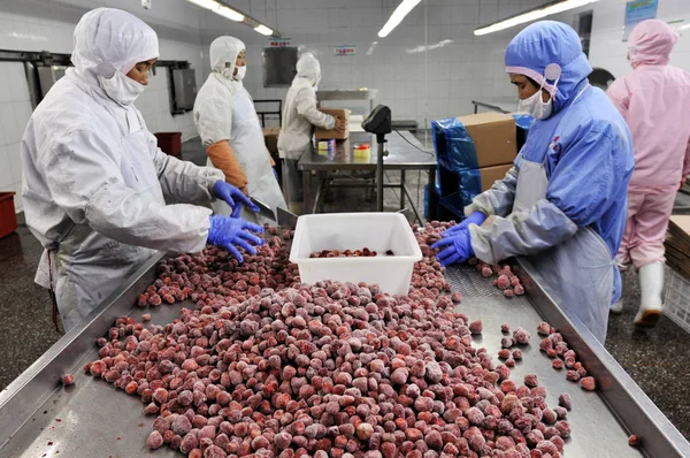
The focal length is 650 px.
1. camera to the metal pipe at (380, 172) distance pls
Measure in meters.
3.274 meters
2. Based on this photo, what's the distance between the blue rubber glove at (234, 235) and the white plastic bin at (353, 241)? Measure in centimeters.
39.8 centimeters
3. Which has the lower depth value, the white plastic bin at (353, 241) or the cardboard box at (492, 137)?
the white plastic bin
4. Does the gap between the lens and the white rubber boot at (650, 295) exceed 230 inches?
no
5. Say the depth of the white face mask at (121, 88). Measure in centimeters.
210.5 centimeters
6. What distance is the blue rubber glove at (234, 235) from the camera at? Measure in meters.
2.062 meters
